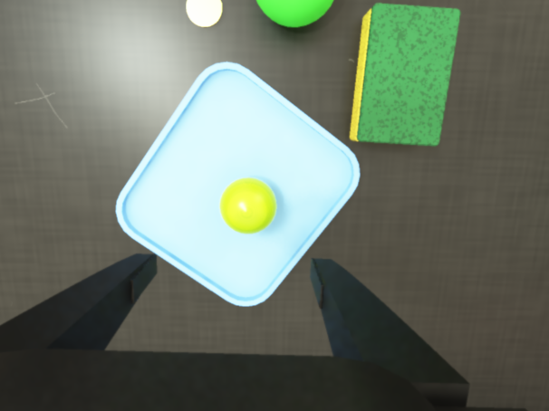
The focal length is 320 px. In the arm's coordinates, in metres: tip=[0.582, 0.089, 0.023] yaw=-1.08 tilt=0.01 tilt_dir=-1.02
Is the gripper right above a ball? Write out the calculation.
Ball: at (247, 205)
Where the gripper would land: (247, 202)
Gap right in the image ≈ 0.001 m
Gap up in the image ≈ -0.003 m
Image right, in the arm's axes = (cos(yaw), sin(yaw)) = (cos(-1.08), sin(-1.08)) = (0.471, -0.882)
Image up, in the arm's axes = (-sin(yaw), cos(yaw)) = (0.882, 0.471)
Move = gap right × image right + gap up × image up = 0.001 × (0.471, -0.882) + (-0.003) × (0.882, 0.471) = (-0.002, -0.002) m
New position = tip + move = (0.582, 0.089) + (-0.002, -0.002) = (0.580, 0.087) m
Length of the move = √((-0.002)² + (-0.002)²) = 0.003 m
Lined up (within 0.02 m)? 0.003 < 0.02, so yes
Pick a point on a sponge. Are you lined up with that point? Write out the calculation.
Sponge: at (403, 73)
Where the gripper would land: (247, 202)
Gap right in the image ≈ 0.106 m
Gap up in the image ≈ 0.090 m
Image right, in the arm's axes = (cos(yaw), sin(yaw)) = (cos(-1.08), sin(-1.08)) = (0.471, -0.882)
Image up, in the arm's axes = (-sin(yaw), cos(yaw)) = (0.882, 0.471)
Move = gap right × image right + gap up × image up = 0.106 × (0.471, -0.882) + 0.090 × (0.882, 0.471) = (0.129, -0.051) m
New position = tip + move = (0.582, 0.089) + (0.129, -0.051) = (0.711, 0.038) m
Length of the move = √(0.129² + (-0.051)²) = 0.139 m
Lined up (within 0.02 m)? 0.139 ≥ 0.02, so no
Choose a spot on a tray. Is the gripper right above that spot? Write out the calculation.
Tray: at (223, 150)
Where the gripper would land: (247, 202)
Gap right in the image ≈ -0.022 m
Gap up in the image ≈ 0.032 m
Image right, in the arm's axes = (cos(yaw), sin(yaw)) = (cos(-1.08), sin(-1.08)) = (0.471, -0.882)
Image up, in the arm's axes = (-sin(yaw), cos(yaw)) = (0.882, 0.471)
Move = gap right × image right + gap up × image up = -0.022 × (0.471, -0.882) + 0.032 × (0.882, 0.471) = (0.018, 0.034) m
New position = tip + move = (0.582, 0.089) + (0.018, 0.034) = (0.600, 0.123) m
Length of the move = √(0.018² + 0.034²) = 0.038 m
Lined up (within 0.02 m)? 0.038 ≥ 0.02, so no
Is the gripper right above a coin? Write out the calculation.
Coin: at (204, 7)
Where the gripper would land: (247, 202)
Gap right in the image ≈ -0.036 m
Gap up in the image ≈ 0.135 m
Image right, in the arm's axes = (cos(yaw), sin(yaw)) = (cos(-1.08), sin(-1.08)) = (0.471, -0.882)
Image up, in the arm's axes = (-sin(yaw), cos(yaw)) = (0.882, 0.471)
Move = gap right × image right + gap up × image up = -0.036 × (0.471, -0.882) + 0.135 × (0.882, 0.471) = (0.102, 0.095) m
New position = tip + move = (0.582, 0.089) + (0.102, 0.095) = (0.684, 0.184) m
Length of the move = √(0.102² + 0.095²) = 0.139 m
Lined up (within 0.02 m)? 0.139 ≥ 0.02, so no
